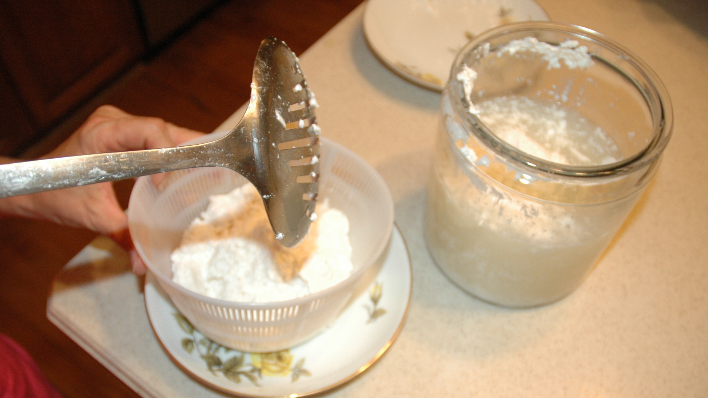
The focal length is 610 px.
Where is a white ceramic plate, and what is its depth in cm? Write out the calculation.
Position in the image: (300, 360)
Opposite edges: (176, 362), (403, 319)
Apparent size = √((403 − 176)² + (362 − 319)²) = 231 px
Actual size ≈ 14.8 cm
Depth = focal length × actual size ÷ apparent size = 610 × 14.8 ÷ 231 = 39.1 cm
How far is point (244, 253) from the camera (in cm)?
38.9
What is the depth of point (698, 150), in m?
0.524
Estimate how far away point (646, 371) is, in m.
0.405
